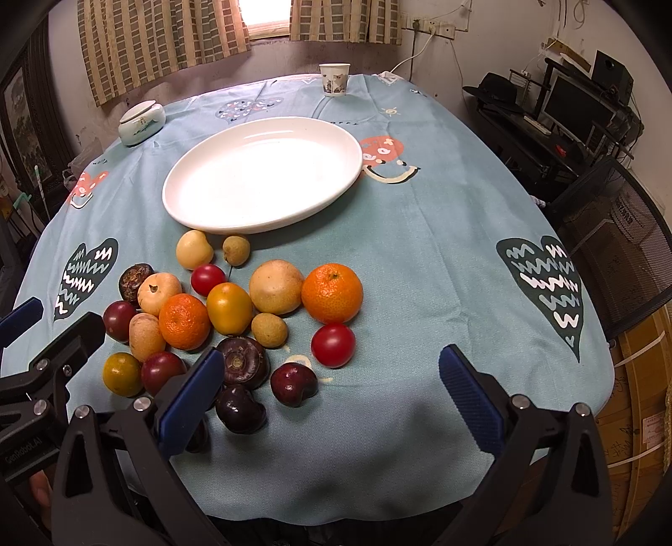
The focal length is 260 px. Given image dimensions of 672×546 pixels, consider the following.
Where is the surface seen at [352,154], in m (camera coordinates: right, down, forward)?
(0.025, -0.150, 0.297)

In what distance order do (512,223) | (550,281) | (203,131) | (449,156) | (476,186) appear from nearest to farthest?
(550,281), (512,223), (476,186), (449,156), (203,131)

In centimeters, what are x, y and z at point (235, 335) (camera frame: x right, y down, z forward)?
(-7.5, 4.6, 18.5)

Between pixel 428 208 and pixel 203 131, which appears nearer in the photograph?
pixel 428 208

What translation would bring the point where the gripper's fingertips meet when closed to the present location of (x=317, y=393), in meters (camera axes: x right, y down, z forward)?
(-0.012, 0.048, 0.041)

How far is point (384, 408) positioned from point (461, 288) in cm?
12.5

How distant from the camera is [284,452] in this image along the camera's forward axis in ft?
0.468

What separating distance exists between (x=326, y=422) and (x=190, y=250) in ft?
0.618

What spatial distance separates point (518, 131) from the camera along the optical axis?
2.460ft

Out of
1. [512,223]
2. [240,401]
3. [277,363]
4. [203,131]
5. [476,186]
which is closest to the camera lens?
[240,401]

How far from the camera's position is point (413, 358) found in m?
0.181

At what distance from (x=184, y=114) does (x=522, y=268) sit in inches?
30.97

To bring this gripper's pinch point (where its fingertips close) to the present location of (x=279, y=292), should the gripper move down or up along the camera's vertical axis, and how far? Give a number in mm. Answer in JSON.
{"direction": "up", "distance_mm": 23}

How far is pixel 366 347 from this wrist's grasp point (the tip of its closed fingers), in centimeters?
6.8

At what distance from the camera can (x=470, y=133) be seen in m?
0.403

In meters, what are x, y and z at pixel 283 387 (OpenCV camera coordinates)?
(-0.032, 0.074, 0.156)

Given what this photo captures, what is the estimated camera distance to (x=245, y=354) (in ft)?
0.553

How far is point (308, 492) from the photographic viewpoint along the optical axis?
0.410ft

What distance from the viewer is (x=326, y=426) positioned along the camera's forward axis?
0.507 feet

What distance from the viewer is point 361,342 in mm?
193

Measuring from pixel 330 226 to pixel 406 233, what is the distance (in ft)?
0.257

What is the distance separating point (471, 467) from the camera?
4.94 inches

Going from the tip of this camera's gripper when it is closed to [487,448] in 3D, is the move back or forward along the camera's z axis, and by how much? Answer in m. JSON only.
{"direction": "back", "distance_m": 0.071}

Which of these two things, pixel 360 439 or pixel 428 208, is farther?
pixel 428 208

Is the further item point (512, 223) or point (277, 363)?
point (512, 223)

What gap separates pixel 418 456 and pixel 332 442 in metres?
0.060

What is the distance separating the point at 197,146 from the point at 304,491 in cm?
43.0
